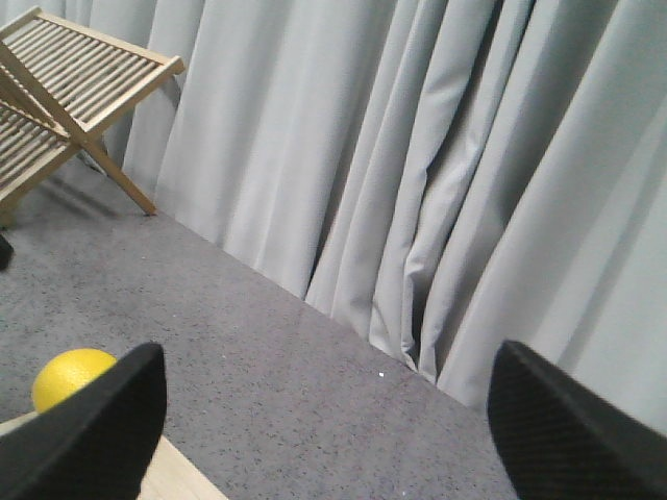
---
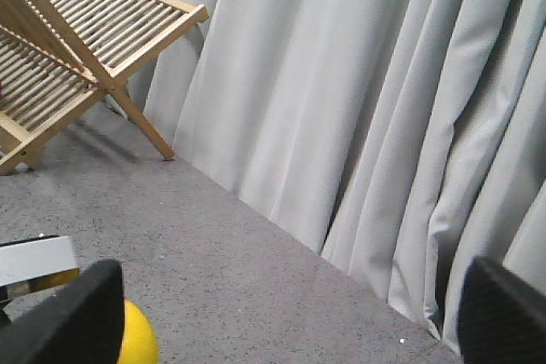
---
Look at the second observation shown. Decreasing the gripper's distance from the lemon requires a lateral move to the left.
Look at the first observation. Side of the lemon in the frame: left.
